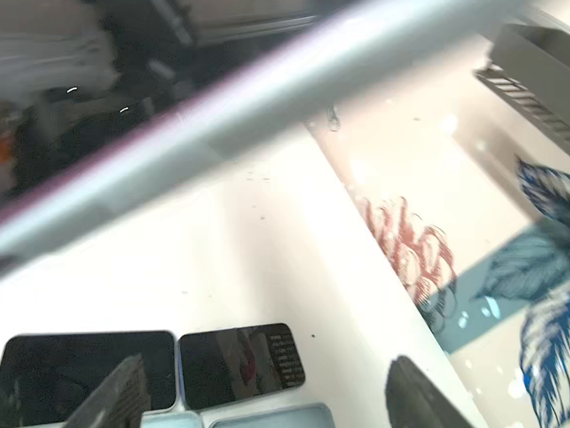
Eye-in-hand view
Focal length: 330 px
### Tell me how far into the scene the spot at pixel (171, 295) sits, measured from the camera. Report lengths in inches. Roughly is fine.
The z-distance from the camera to the spot at pixel (171, 295) is 16 inches.

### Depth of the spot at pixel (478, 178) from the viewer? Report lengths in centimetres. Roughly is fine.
The z-distance from the camera to the spot at pixel (478, 178) is 57 centimetres.

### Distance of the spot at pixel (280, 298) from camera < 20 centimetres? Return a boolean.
false

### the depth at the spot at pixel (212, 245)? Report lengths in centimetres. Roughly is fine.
The range from the camera to the spot at pixel (212, 245) is 47 centimetres.

